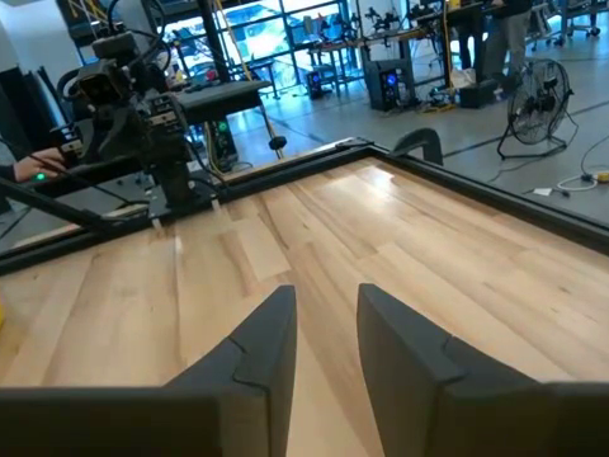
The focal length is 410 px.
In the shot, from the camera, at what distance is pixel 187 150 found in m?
0.701

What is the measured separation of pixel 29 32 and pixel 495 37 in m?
5.241

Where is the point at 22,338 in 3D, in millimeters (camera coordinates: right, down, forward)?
(-334, 130, 470)

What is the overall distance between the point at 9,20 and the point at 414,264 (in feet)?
19.816

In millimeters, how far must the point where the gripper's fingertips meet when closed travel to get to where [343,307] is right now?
288

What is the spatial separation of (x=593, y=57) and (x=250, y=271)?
5.938 meters

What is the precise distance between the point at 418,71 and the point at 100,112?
5.096 m

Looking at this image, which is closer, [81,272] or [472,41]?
[81,272]

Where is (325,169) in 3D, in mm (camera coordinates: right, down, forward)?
(39, -112, 786)

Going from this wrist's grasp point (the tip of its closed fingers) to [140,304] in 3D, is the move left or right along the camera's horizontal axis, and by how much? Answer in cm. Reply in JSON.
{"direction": "left", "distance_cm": 20.2}

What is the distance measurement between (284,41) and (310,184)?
4712 mm

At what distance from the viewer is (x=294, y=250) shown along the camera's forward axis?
518 mm

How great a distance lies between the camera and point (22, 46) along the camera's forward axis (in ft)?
15.579

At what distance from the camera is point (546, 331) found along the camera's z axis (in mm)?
310

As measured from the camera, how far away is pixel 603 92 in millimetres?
3742

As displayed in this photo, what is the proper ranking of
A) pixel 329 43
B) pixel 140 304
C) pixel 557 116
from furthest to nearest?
1. pixel 329 43
2. pixel 557 116
3. pixel 140 304

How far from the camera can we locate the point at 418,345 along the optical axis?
7.2 cm

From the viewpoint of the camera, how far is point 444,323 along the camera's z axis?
0.342m

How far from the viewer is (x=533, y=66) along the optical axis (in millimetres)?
2818

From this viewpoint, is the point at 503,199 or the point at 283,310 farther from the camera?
the point at 503,199

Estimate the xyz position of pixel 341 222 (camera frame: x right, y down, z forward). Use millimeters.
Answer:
(50, -8, 561)

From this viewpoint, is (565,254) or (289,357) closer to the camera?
(289,357)

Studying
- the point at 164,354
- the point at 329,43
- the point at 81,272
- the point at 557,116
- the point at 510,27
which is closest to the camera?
the point at 164,354

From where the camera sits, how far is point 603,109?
10.977 feet

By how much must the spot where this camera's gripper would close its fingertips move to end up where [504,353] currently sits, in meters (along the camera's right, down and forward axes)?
(0.137, 0.071, 0.191)

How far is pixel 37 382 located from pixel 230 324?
194 mm

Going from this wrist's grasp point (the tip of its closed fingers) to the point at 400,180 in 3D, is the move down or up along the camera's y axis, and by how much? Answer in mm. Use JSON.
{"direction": "up", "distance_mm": 94}
